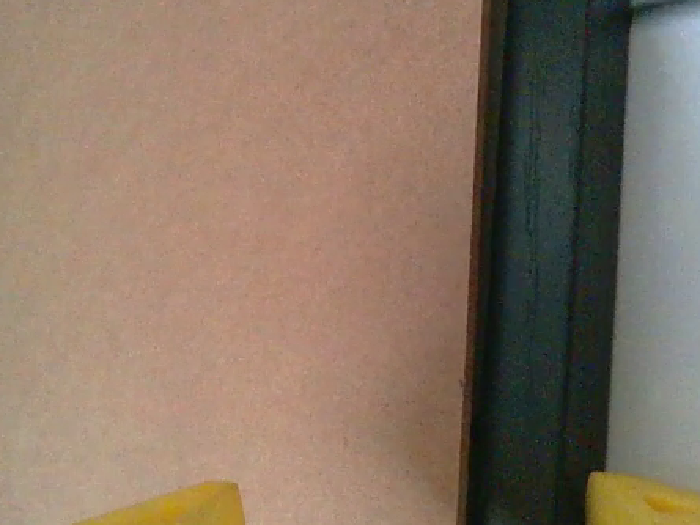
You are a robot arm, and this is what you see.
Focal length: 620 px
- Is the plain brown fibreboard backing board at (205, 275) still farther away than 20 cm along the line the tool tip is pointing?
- no
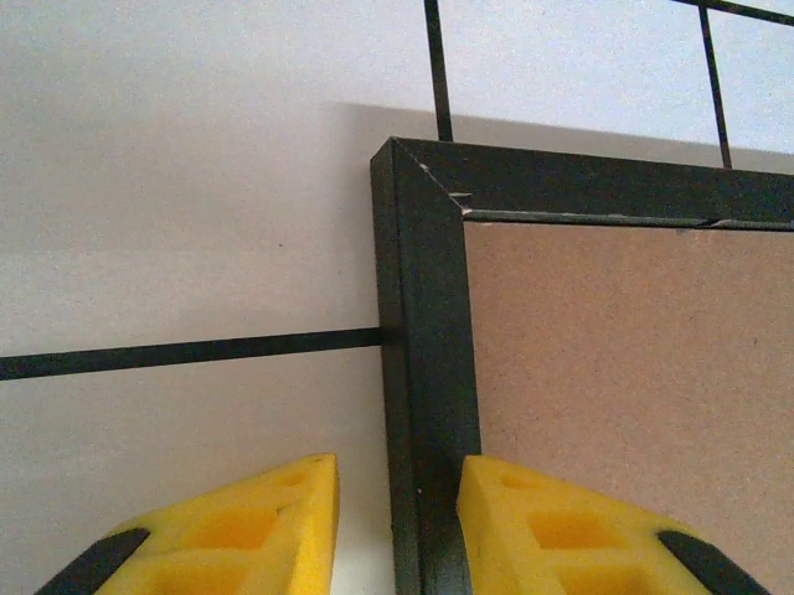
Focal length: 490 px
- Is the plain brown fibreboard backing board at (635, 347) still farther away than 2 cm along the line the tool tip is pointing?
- yes
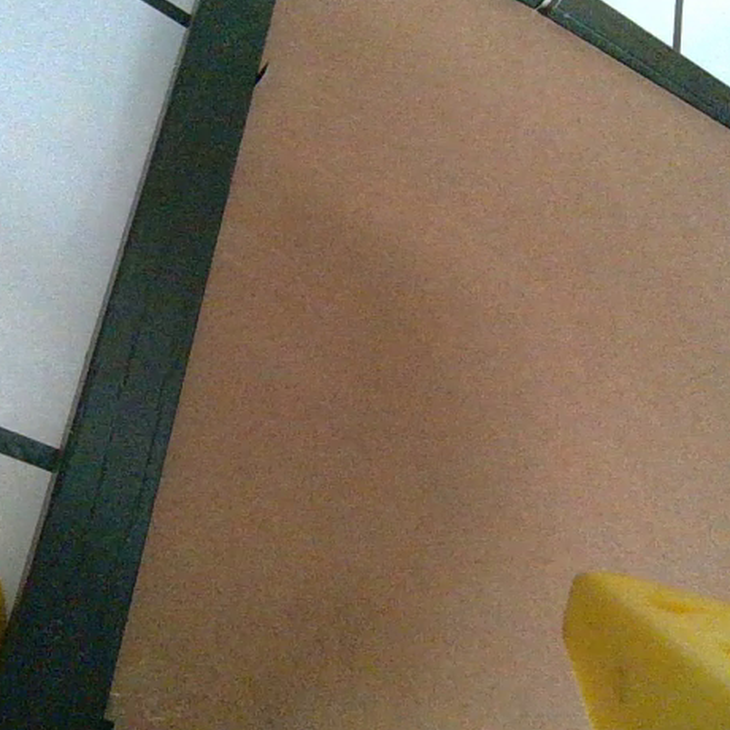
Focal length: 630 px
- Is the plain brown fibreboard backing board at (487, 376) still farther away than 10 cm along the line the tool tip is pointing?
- no
